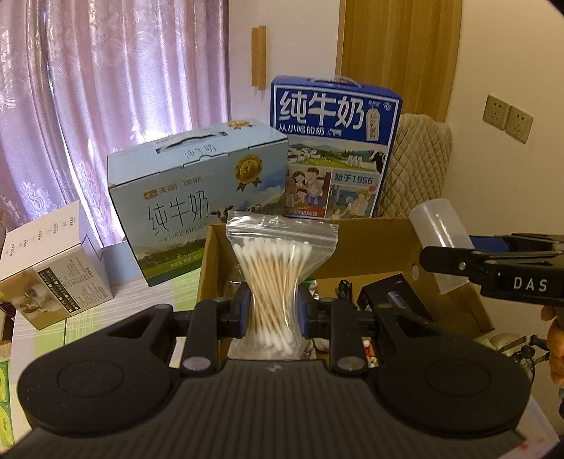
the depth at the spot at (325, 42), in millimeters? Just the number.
469
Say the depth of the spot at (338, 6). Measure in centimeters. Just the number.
38.8
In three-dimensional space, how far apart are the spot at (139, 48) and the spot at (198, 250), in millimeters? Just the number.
1043
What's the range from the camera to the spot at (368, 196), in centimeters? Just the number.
50.7
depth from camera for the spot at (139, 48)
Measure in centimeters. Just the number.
85.6
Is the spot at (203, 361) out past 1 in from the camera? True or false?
true
